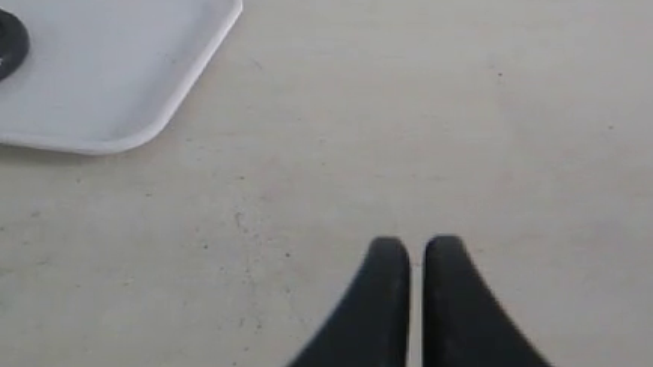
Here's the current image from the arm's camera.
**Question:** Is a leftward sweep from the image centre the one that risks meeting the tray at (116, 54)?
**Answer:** Yes.

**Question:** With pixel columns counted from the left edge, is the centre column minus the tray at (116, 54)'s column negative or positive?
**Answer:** Positive.

